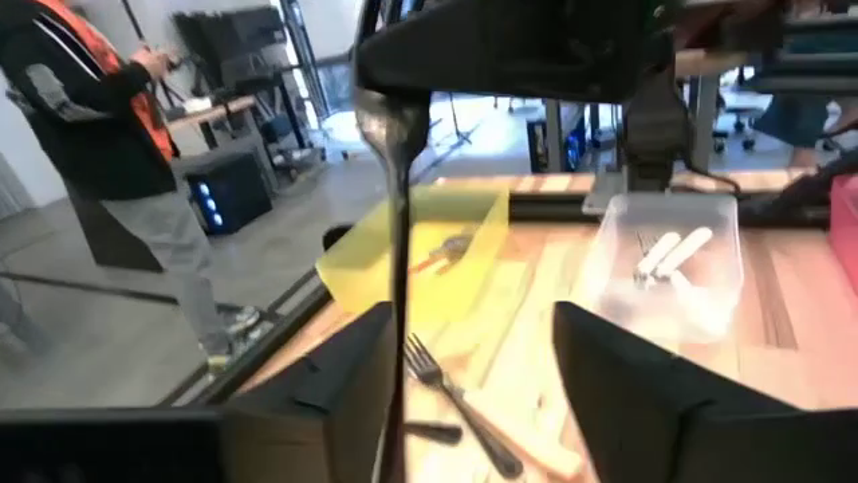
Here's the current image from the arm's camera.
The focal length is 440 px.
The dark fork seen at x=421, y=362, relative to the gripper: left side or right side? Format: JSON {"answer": "left"}
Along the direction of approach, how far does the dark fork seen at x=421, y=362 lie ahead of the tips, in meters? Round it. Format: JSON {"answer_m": 0.26}
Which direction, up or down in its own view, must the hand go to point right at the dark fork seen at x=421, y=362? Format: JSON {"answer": "down"}
